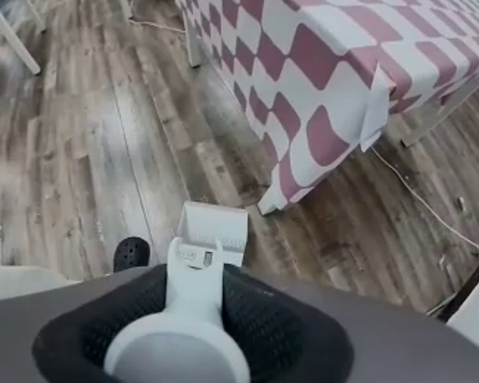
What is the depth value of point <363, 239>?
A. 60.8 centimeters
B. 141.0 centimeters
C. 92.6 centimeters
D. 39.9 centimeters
C
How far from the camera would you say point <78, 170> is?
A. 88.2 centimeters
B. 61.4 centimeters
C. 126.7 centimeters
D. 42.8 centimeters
A
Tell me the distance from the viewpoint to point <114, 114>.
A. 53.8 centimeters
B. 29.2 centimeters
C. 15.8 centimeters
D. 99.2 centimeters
D
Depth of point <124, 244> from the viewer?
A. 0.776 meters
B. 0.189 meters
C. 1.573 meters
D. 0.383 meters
A
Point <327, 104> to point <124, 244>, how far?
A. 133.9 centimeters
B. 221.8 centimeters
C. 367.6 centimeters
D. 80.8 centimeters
D
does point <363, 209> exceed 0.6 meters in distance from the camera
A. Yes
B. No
A
